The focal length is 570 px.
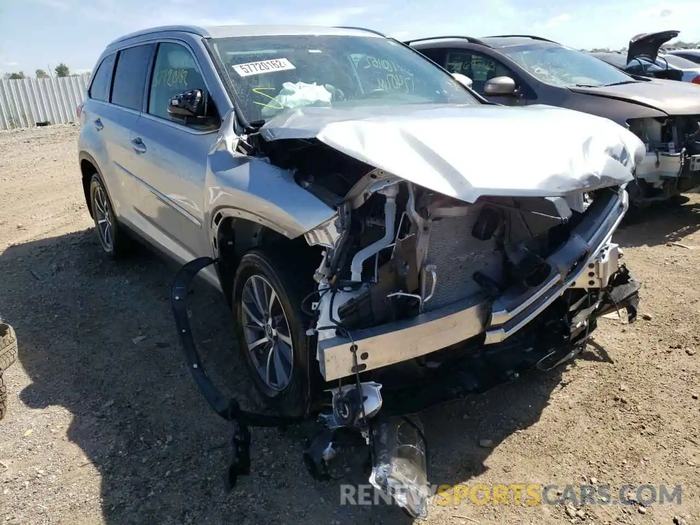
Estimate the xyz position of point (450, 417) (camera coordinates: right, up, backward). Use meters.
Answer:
(0.54, -0.83, -3.07)

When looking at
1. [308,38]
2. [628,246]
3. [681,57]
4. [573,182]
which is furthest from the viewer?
[681,57]

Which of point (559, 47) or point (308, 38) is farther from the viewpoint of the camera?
point (559, 47)

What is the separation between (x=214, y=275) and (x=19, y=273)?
317cm

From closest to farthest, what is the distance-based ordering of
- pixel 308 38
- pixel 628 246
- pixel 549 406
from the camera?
pixel 549 406 → pixel 308 38 → pixel 628 246

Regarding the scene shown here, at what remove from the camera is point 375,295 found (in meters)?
2.40

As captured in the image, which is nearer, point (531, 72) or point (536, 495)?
point (536, 495)

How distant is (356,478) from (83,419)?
5.37 feet

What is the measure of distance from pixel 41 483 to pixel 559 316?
2.75 metres

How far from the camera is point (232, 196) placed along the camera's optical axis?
9.30 ft

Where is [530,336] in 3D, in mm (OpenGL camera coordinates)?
(969, -394, -3068)

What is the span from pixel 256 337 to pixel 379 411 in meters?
0.99

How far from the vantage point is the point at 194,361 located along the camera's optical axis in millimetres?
2947

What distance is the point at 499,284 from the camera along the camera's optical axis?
2717mm

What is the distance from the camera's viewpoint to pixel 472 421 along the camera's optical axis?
9.98 ft

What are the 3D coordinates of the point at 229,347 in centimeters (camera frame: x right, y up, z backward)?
(-82, -58, -388)

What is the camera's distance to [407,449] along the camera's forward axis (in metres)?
2.52

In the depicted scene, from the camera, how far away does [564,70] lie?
6875 millimetres

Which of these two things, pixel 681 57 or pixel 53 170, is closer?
pixel 53 170

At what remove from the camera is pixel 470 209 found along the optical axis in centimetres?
246

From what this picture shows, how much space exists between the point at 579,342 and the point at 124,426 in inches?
101

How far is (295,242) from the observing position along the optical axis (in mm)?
2875

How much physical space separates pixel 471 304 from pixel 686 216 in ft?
15.7
